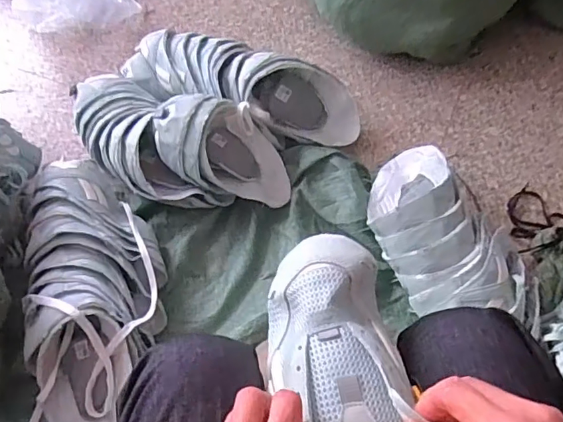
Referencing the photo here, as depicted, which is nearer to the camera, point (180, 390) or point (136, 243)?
point (180, 390)

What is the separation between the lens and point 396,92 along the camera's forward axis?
112.8 centimetres

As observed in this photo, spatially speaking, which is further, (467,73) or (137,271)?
(467,73)

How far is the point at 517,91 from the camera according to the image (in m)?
1.12

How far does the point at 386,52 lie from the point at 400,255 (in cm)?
60.9

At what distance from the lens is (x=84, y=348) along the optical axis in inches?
30.72

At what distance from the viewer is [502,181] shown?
990 mm

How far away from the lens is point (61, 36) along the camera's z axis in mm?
1266

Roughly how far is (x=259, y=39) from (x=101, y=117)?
0.47 metres

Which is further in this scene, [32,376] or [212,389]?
[32,376]

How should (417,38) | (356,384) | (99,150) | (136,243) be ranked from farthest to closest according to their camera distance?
(417,38)
(99,150)
(136,243)
(356,384)

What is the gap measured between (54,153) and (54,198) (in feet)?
0.92

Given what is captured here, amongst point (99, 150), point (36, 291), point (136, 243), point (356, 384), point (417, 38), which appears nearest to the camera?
point (356, 384)

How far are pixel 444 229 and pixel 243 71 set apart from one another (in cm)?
47.9

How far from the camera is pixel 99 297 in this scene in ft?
2.43

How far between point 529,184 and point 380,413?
0.78 m

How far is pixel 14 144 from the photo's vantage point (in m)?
0.85

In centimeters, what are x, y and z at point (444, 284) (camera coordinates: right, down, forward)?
(24.0, 10.9, 74.1)

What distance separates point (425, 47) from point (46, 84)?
2.893 feet

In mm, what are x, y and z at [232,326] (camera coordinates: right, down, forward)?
(-82, 191, 816)

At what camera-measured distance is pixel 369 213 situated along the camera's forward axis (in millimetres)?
894

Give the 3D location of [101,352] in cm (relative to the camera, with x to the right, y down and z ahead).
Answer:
(-26.7, 21.0, 72.9)

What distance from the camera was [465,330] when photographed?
0.40 m
